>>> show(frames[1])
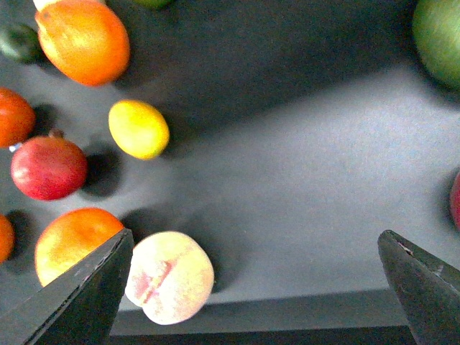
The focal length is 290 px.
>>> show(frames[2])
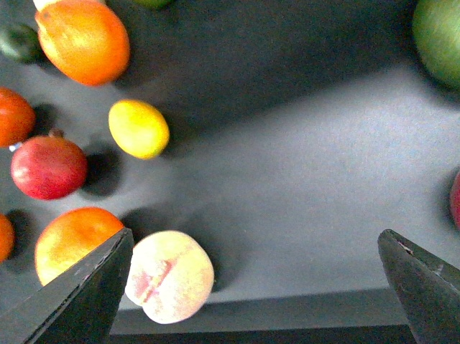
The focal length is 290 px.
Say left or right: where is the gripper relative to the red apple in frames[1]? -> right
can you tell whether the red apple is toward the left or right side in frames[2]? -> left
